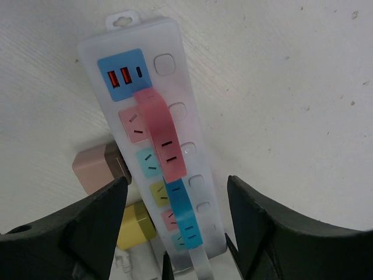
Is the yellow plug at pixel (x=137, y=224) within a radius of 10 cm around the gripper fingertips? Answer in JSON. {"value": false}
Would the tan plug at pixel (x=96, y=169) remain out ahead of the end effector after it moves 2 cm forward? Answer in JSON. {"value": true}
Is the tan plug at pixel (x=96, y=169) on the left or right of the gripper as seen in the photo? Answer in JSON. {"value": "left"}
